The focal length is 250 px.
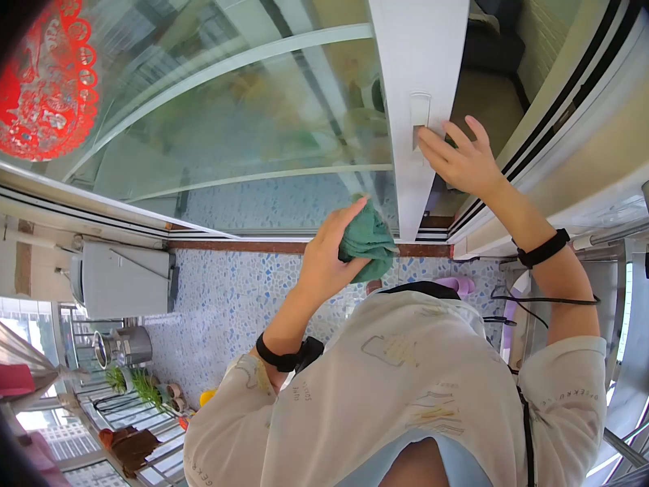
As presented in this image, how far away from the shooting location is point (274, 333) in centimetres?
34.1

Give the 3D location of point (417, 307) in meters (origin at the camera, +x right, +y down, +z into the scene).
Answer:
(0.168, 0.117, 0.423)

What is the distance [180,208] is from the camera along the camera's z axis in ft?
5.93

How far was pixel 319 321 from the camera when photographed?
143.8 centimetres

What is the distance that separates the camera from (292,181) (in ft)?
5.41

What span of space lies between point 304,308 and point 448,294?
1.004ft

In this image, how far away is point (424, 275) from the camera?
1.34 metres

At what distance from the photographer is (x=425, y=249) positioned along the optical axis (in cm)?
133.3

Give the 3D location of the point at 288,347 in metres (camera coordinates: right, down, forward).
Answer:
(-0.055, 0.153, 0.344)

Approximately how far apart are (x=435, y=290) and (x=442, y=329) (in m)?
0.11

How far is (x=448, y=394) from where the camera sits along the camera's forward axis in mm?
205

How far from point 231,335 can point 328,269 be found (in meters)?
1.63

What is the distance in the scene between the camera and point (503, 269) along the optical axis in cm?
119.5

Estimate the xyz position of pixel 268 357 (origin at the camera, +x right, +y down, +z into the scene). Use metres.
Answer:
(-0.090, 0.175, 0.351)

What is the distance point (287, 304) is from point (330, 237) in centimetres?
11.9

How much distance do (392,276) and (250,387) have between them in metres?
1.19

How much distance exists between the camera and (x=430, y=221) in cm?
147.0
